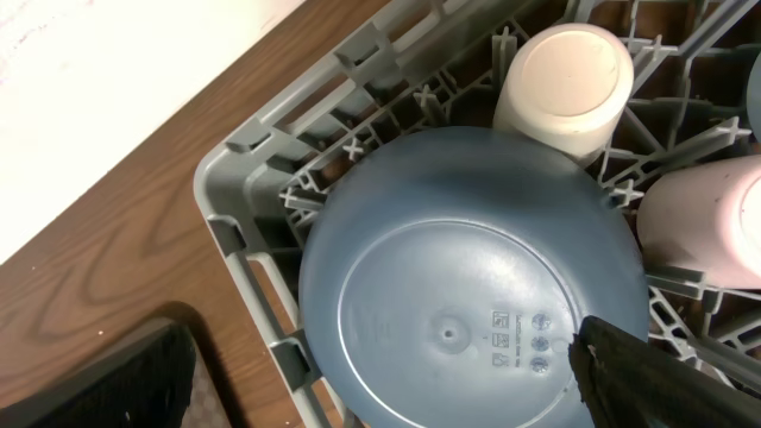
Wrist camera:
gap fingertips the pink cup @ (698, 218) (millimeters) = 177
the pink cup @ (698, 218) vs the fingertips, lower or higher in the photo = higher
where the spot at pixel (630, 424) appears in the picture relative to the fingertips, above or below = below
